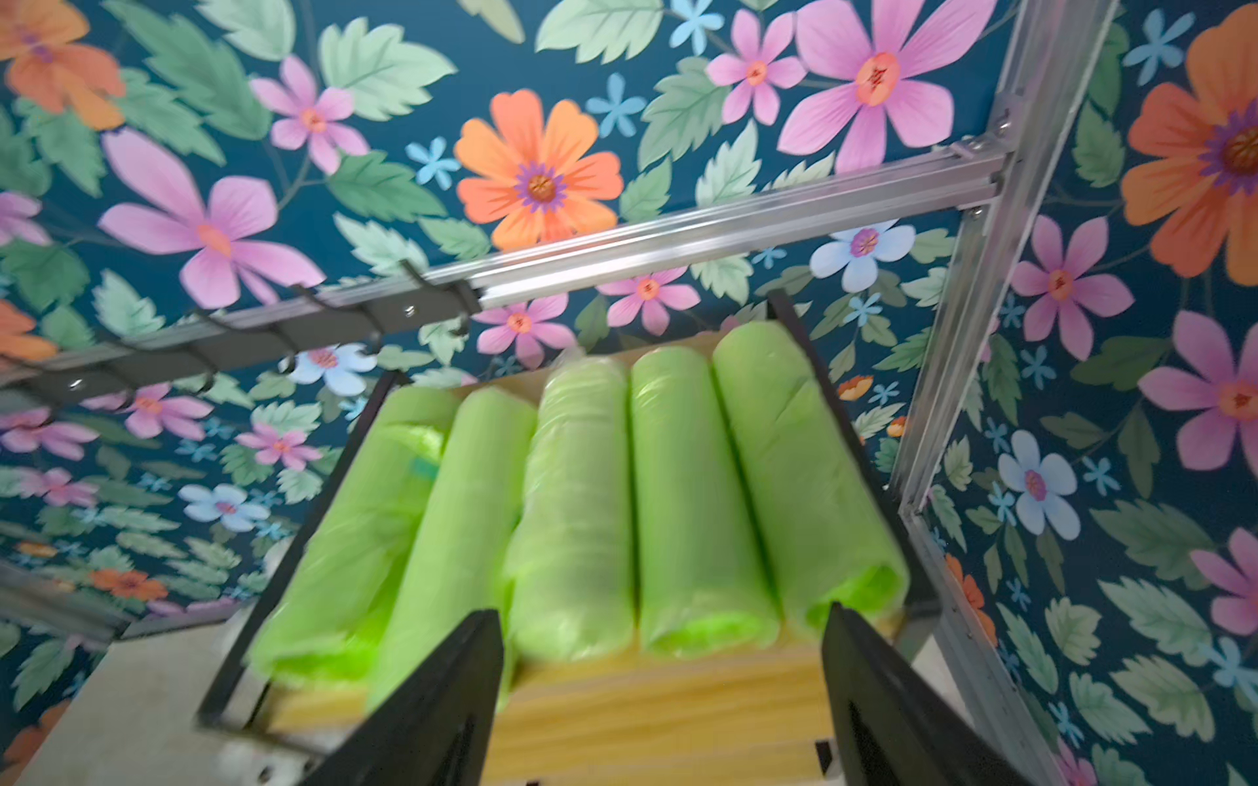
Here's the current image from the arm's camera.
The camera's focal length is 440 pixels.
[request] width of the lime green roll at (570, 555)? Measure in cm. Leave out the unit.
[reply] 4.7
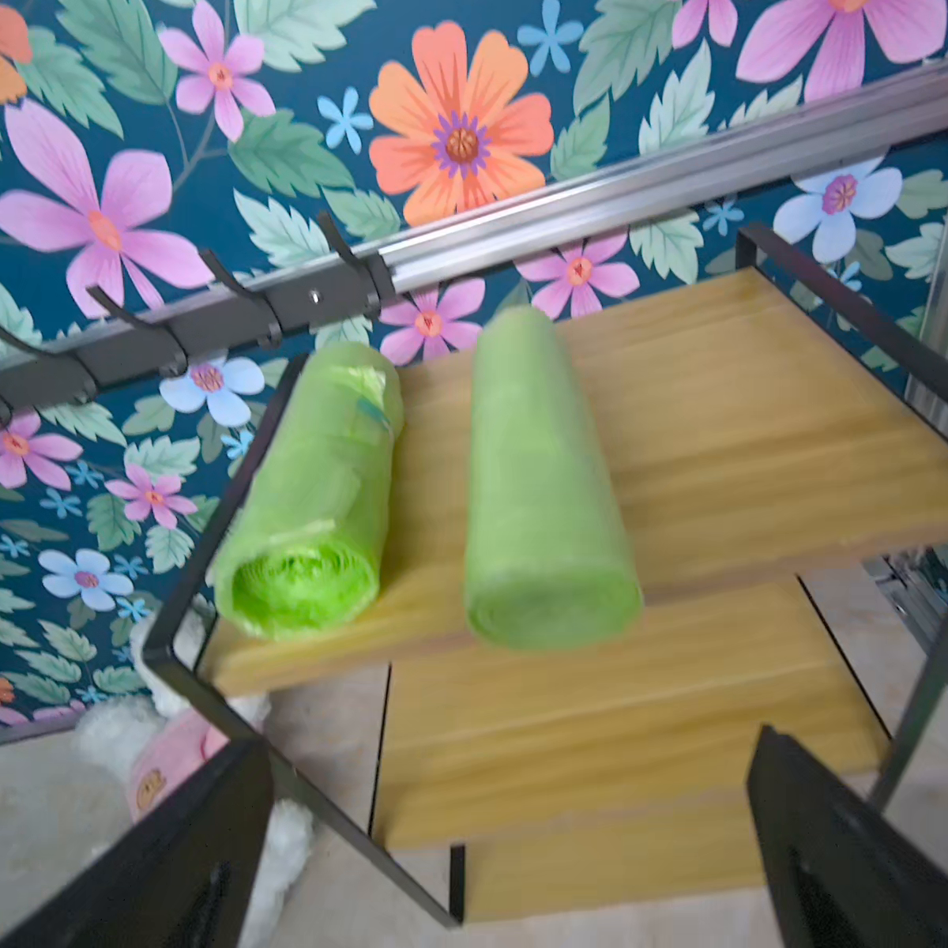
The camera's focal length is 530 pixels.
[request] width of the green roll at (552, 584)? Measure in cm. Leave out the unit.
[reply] 4.6
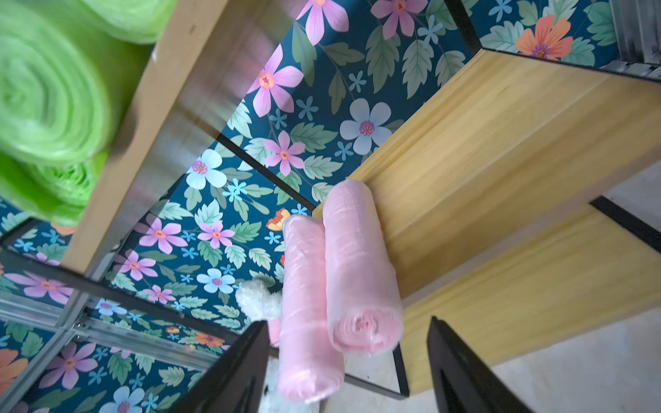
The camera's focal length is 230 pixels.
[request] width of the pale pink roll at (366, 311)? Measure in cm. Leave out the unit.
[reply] 4.5
